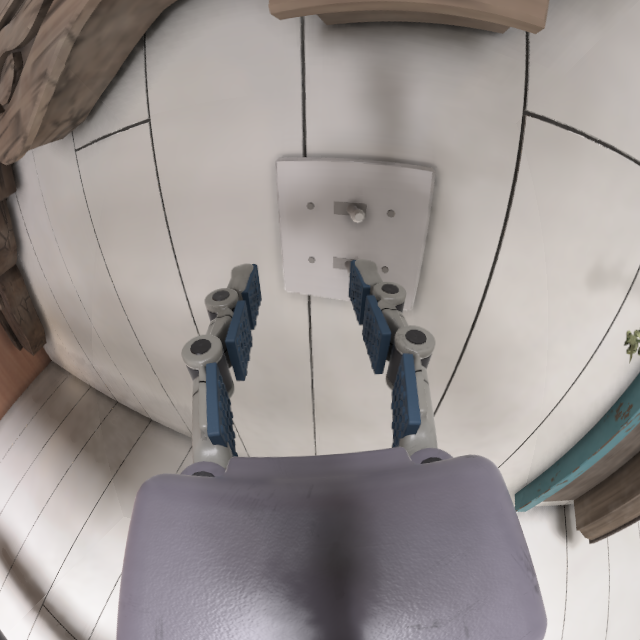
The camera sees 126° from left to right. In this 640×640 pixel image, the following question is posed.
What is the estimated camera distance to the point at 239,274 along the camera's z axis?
5.29 inches

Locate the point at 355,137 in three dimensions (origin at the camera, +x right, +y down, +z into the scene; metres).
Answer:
(0.024, -0.126, 0.172)

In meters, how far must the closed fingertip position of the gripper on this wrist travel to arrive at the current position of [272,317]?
0.162

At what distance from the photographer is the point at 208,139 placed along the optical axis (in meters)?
0.196

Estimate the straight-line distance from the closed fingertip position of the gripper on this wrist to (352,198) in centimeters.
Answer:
9.9

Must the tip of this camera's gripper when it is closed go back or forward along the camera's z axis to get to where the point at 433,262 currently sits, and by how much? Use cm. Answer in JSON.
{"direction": "forward", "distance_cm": 7.3}

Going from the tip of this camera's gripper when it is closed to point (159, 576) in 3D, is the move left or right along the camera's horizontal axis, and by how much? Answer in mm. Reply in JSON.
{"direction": "left", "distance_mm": 19}

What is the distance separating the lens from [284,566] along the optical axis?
0.109 ft

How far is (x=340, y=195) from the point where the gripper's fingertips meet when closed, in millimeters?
99

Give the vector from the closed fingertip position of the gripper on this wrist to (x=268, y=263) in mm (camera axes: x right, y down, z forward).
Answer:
(-40, -40, 118)

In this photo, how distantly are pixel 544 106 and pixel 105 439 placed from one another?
0.979 m

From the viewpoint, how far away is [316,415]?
1.265 ft

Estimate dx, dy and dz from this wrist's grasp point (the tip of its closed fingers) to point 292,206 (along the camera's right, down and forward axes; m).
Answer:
(-0.014, -0.076, 0.072)

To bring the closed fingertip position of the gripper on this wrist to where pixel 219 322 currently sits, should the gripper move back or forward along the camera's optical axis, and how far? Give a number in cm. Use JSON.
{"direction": "back", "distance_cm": 3.2}

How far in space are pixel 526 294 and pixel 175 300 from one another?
372 millimetres

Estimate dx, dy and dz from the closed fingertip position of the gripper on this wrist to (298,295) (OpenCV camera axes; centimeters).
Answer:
(-1.3, -1.2, 13.0)

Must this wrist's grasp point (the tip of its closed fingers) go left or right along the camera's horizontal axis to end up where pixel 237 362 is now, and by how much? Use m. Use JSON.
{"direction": "left", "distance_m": 0.024}

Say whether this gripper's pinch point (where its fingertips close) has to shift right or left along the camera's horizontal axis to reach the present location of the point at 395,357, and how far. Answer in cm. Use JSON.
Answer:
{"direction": "right", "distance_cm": 3.4}

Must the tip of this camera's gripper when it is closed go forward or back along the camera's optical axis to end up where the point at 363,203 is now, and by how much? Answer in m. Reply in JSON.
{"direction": "forward", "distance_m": 0.055}

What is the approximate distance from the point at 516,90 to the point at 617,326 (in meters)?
0.235
